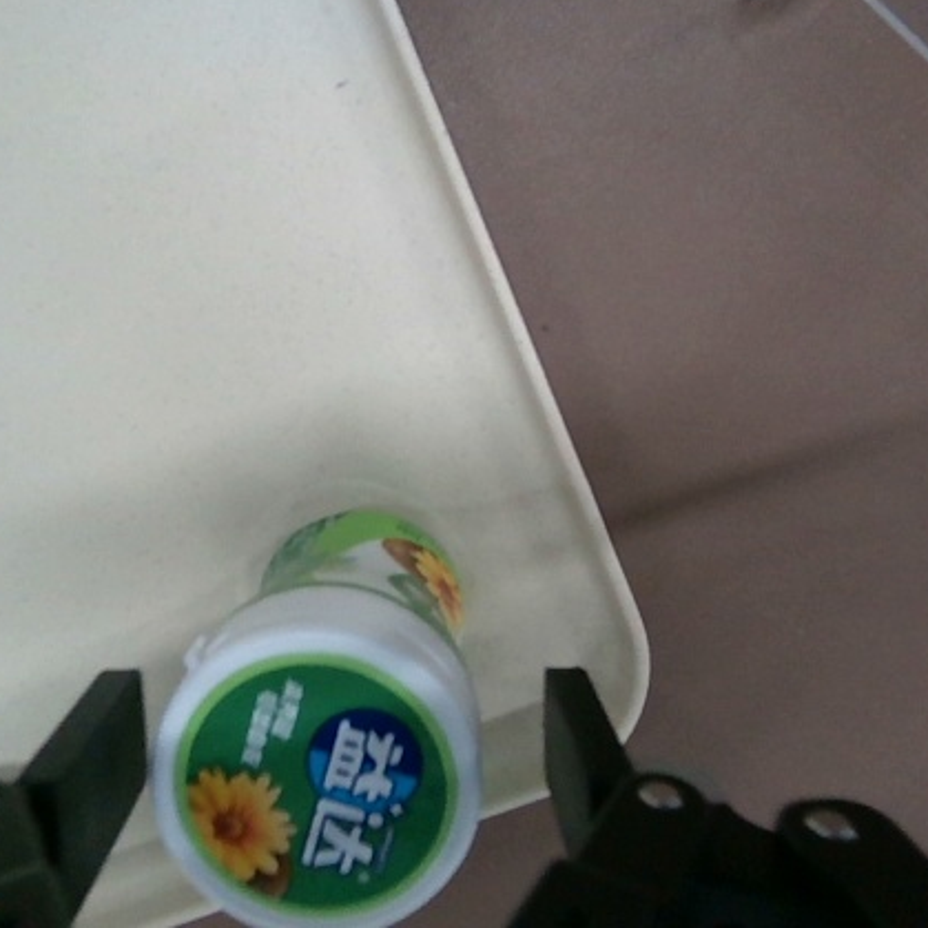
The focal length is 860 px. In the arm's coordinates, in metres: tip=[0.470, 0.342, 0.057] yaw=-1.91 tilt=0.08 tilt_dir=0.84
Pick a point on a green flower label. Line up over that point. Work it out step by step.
Green flower label: at (324, 769)
Spot straight below the gripper: (350, 690)
Offset right in the picture ≈ -0.002 m
Offset up in the picture ≈ -0.004 m
Picture right, in the arm's axes = (cos(yaw), sin(yaw)) = (cos(-1.91), sin(-1.91)) = (-0.333, -0.943)
Picture up, in the arm's axes = (-sin(yaw), cos(yaw)) = (0.943, -0.333)
Move = offset right × picture right + offset up × picture up = -0.002 × (-0.333, -0.943) + (-0.004) × (0.943, -0.333) = (-0.003, 0.003) m
New position = tip + move = (0.470, 0.342) + (-0.003, 0.003) = (0.467, 0.345) m
Distance to move = √((-0.003)² + 0.003²) = 0.004 m
Lined up to begin with (within 0.02 m)? 0.004 < 0.02, so yes
